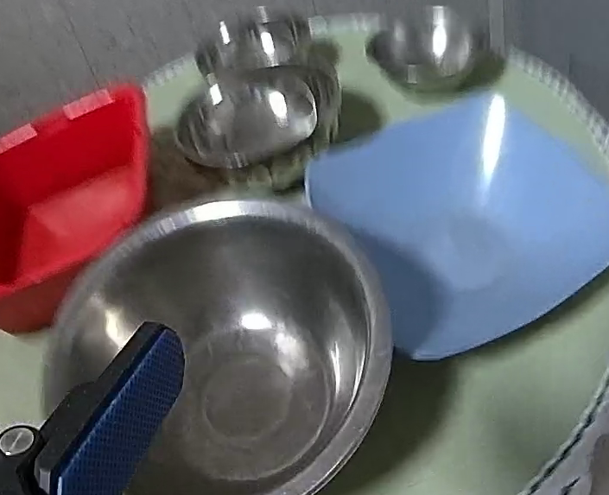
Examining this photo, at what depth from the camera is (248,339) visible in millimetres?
342

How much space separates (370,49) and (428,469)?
0.37 meters

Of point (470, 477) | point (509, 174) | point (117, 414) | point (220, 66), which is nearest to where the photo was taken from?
point (117, 414)

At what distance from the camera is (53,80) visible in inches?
45.95

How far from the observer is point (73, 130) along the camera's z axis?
1.596 feet

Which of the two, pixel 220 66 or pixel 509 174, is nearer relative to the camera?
pixel 509 174

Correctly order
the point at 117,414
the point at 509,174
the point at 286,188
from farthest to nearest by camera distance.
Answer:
the point at 286,188, the point at 509,174, the point at 117,414

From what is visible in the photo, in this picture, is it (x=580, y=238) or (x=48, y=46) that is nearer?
(x=580, y=238)

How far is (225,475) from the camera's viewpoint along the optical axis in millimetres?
292

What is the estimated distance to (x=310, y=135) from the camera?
39.8 cm

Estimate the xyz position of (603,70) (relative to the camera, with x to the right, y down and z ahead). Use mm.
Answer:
(748, -440, 1143)

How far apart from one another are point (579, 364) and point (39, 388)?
384 millimetres

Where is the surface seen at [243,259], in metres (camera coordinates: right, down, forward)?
(-0.038, 0.008, 0.327)

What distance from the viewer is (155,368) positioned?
0.11m

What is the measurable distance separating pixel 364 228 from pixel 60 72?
1112 mm

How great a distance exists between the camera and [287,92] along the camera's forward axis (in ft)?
1.44

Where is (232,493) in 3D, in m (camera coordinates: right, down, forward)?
(-0.043, 0.132, 0.264)

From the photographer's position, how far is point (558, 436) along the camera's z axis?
250 mm

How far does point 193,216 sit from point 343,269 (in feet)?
0.33

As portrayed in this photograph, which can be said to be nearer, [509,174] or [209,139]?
[509,174]

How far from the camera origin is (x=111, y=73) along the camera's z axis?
3.967ft

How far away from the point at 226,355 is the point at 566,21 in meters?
1.31

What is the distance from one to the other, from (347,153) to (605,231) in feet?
0.59
